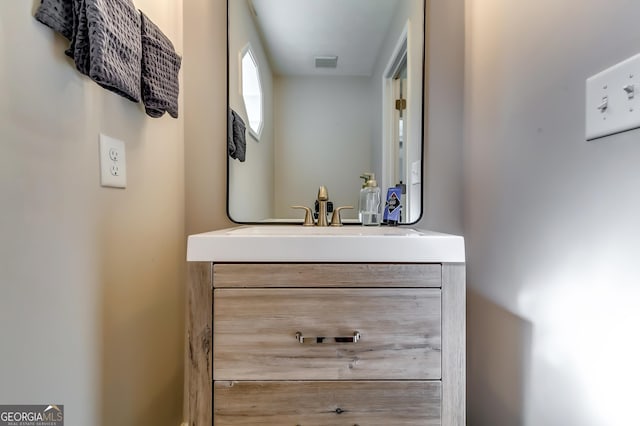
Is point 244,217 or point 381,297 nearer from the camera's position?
point 381,297

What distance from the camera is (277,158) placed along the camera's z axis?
1.26 m

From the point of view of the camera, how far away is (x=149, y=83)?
2.84 ft

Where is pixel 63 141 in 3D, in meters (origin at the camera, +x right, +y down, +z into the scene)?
(-0.53, -0.15, 0.67)

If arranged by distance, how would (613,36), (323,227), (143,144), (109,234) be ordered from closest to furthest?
(613,36) → (109,234) → (143,144) → (323,227)

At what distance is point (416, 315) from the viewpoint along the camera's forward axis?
0.71m

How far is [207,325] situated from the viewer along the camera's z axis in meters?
0.69

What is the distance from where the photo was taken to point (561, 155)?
0.73 metres

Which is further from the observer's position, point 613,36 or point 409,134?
point 409,134

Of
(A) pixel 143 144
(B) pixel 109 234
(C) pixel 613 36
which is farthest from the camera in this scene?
(A) pixel 143 144

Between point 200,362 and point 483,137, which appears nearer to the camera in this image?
point 200,362

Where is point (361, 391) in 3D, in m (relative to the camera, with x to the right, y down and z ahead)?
(0.09, 0.39, 0.71)

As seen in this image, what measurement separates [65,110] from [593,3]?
109 centimetres

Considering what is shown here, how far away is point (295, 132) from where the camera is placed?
1.25m

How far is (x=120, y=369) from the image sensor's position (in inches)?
33.4

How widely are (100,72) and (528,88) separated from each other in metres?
1.00

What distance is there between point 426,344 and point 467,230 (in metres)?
0.63

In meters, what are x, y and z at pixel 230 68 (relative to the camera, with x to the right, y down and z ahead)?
(-0.34, -0.54, 1.22)

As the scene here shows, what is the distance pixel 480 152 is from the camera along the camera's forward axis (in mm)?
1104

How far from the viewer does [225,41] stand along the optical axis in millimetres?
1227

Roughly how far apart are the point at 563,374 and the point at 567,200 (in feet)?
1.25

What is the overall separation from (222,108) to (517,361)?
4.14 feet

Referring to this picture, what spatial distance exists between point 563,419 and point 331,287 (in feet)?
1.91
